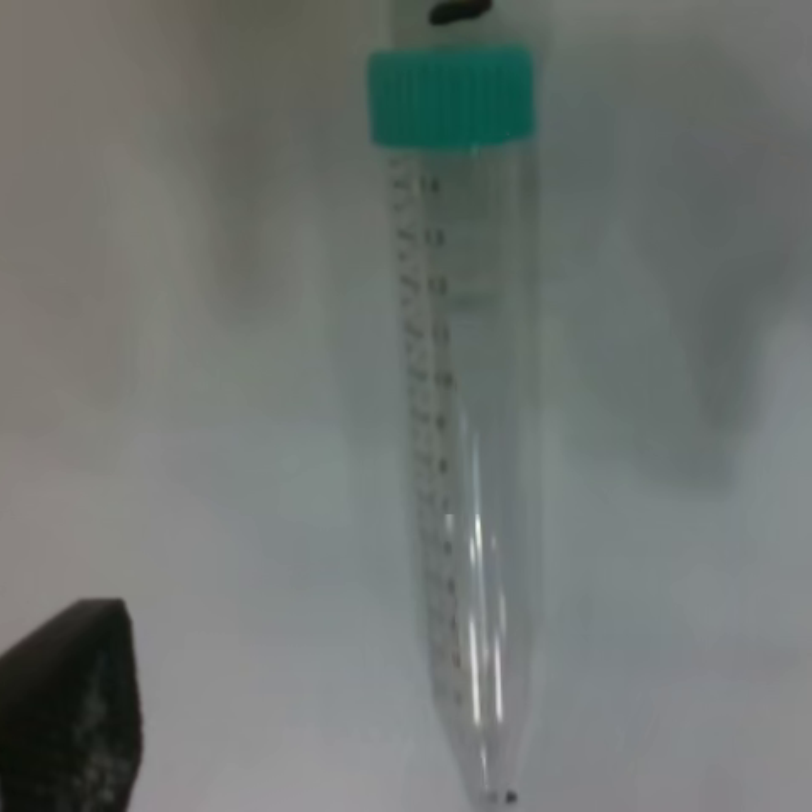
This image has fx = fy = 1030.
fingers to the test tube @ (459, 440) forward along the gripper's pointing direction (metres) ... 0.054
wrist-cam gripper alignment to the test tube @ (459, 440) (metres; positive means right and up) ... [-0.001, 0.004]
